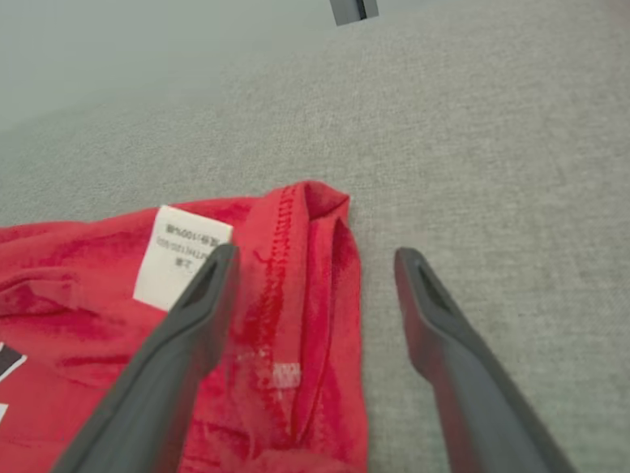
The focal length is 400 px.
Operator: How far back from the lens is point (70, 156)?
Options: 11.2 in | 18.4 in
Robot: 11.2 in
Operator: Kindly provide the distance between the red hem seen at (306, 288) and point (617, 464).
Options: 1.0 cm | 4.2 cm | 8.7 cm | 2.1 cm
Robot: 8.7 cm
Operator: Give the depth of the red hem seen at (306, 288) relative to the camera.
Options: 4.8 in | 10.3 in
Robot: 4.8 in
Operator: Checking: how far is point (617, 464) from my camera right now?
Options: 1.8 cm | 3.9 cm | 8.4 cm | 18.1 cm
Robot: 8.4 cm
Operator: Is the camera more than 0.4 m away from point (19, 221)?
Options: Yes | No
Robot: No
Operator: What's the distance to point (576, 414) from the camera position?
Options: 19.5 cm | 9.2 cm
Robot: 9.2 cm
